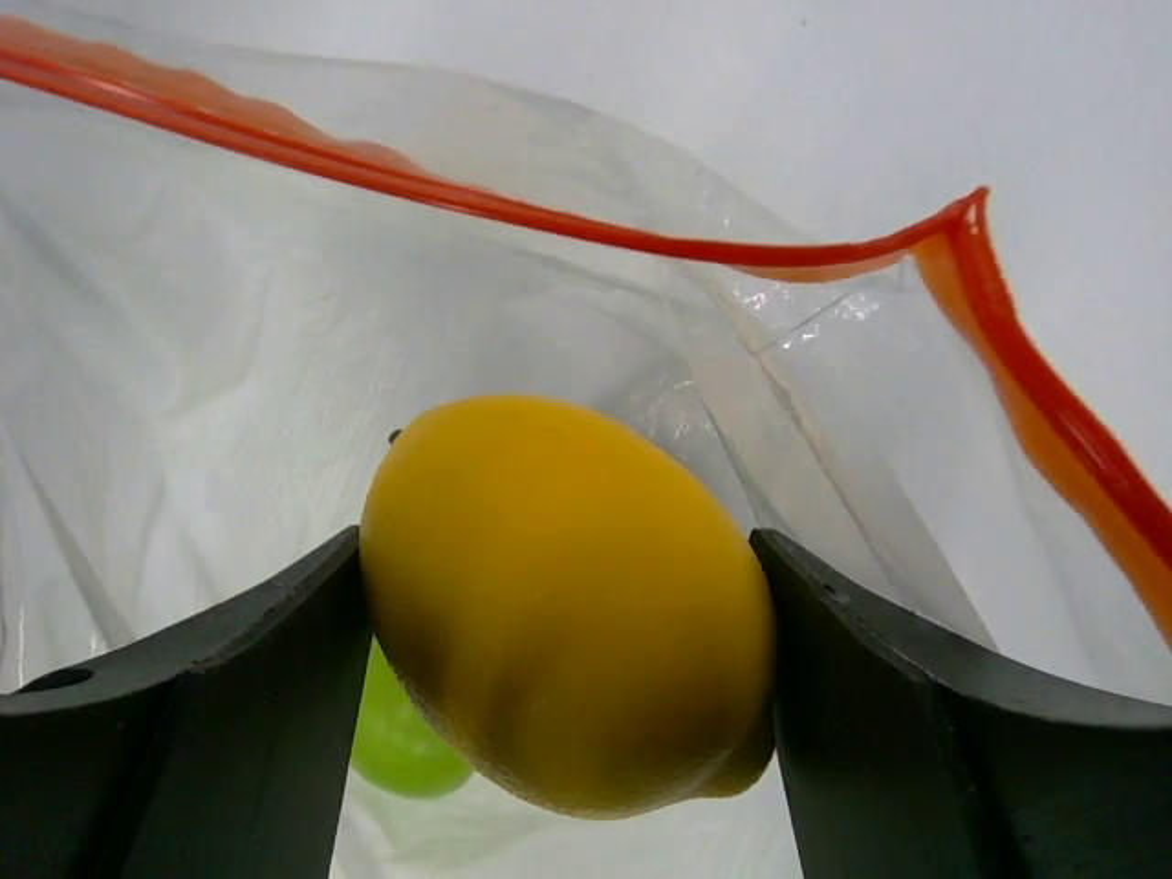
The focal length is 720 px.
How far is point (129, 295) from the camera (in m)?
0.301
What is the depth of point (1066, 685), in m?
0.075
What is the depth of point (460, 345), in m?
0.299
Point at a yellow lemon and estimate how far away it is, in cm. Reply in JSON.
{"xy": [572, 601], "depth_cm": 10.6}
